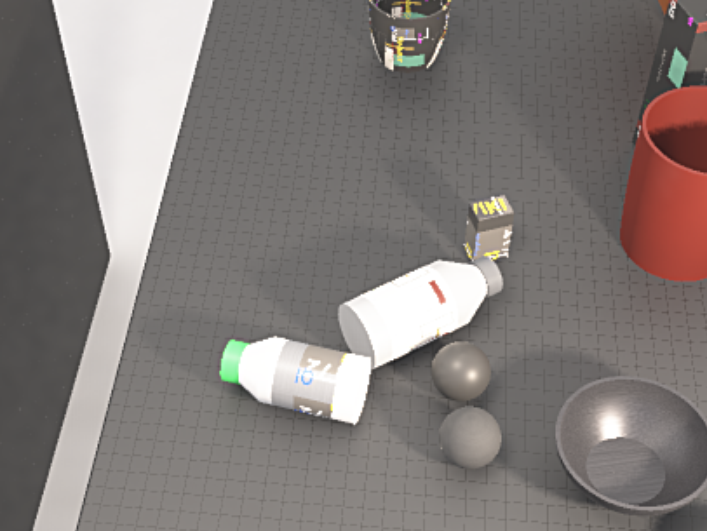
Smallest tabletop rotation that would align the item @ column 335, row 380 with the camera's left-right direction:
15°
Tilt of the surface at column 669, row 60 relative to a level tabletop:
90°
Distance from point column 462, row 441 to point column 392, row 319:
10.7 cm
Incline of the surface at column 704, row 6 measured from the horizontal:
0°
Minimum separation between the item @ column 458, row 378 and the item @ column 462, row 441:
1.5 cm
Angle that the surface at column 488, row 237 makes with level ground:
90°
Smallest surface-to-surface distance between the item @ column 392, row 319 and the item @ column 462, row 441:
6.5 cm
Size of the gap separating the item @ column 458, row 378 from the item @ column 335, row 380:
4.4 cm
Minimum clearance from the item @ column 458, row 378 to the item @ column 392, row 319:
1.5 cm
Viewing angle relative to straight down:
42°
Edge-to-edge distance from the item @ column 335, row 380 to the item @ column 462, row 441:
6.0 cm
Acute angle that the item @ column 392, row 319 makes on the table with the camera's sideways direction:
31°
